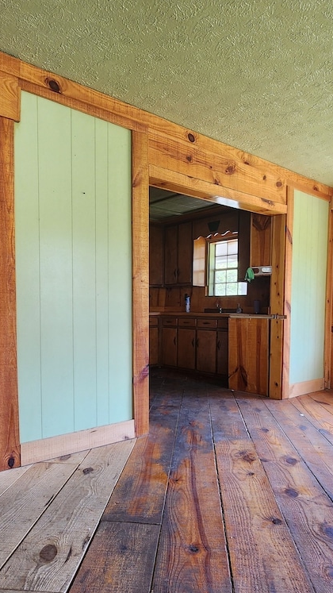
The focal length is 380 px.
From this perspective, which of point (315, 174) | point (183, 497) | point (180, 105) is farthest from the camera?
point (315, 174)

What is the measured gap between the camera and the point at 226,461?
2276mm

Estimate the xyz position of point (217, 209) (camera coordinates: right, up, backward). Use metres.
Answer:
(0.75, 1.26, -5.77)

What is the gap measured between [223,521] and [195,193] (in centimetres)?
252

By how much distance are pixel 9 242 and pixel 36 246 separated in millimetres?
167

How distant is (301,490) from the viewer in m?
1.89

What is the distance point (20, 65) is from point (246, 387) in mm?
3685

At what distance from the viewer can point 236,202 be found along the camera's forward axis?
3.64m

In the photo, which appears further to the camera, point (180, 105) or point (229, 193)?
point (229, 193)

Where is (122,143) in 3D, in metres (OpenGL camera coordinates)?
(-0.31, 1.05, -2.74)

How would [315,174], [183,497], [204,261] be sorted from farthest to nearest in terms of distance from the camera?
[204,261] > [315,174] > [183,497]

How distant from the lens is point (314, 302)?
459cm

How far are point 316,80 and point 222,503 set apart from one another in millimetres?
2482

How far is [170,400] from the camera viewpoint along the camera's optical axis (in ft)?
13.1

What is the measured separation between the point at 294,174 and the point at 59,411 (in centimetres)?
349

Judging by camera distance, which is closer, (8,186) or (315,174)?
(8,186)

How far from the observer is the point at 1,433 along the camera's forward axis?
2056 mm

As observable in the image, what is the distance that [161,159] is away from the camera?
9.78ft

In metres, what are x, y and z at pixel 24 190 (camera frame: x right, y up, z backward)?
(-0.84, 0.61, -2.25)

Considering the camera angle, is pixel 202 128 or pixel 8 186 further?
pixel 202 128

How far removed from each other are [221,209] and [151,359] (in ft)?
8.80

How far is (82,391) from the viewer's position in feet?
7.97

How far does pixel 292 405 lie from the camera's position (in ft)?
12.5
